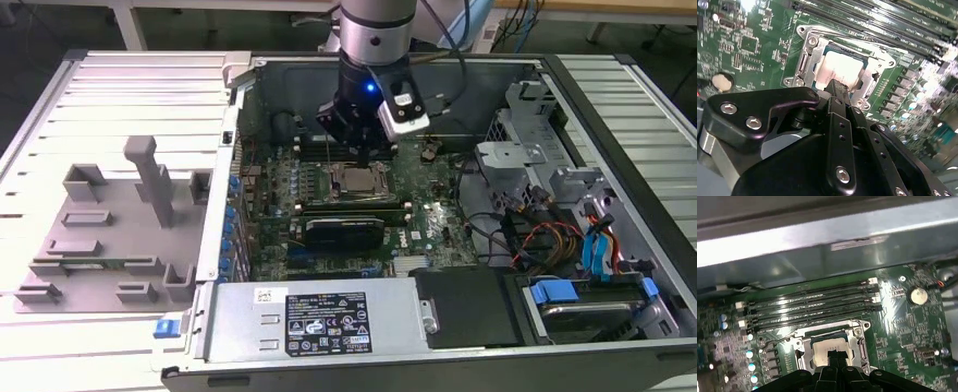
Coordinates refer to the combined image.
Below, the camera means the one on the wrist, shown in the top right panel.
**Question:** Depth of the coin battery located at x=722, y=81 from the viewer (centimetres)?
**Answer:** 18.3 centimetres.

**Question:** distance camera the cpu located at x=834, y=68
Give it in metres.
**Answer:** 0.174 metres.

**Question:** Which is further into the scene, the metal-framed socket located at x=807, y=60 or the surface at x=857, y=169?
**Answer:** The metal-framed socket located at x=807, y=60.

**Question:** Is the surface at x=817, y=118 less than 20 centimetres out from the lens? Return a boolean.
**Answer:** True

